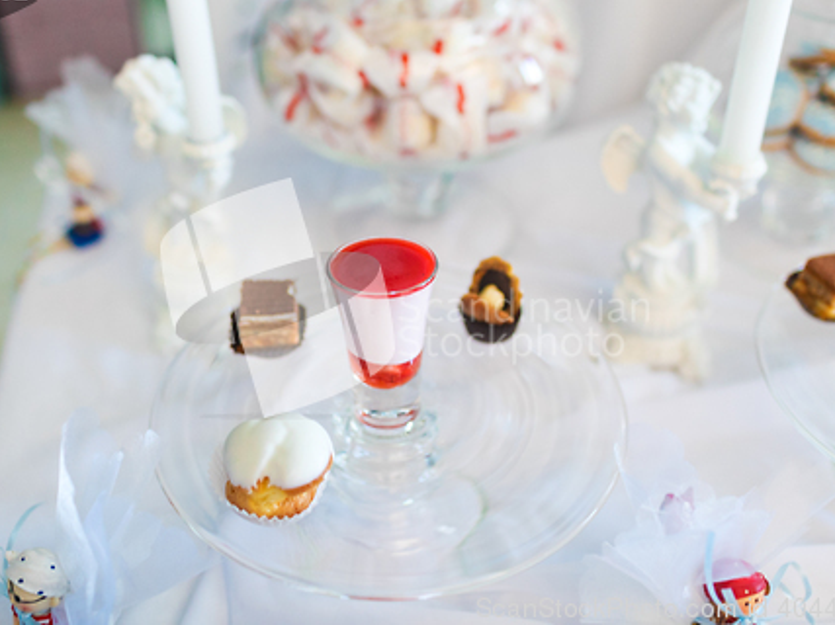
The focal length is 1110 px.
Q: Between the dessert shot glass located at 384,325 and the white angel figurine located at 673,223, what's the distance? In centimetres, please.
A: 24.2 cm or so.
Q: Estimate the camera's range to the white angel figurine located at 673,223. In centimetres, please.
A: It's roughly 75.2 cm from the lens.
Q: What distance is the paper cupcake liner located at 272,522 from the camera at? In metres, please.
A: It's about 0.610 m away.
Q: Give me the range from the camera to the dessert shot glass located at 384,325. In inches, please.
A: About 24.6 in.
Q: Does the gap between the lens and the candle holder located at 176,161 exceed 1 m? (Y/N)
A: N
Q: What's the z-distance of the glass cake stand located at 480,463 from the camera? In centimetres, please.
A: It's 66.1 cm away.
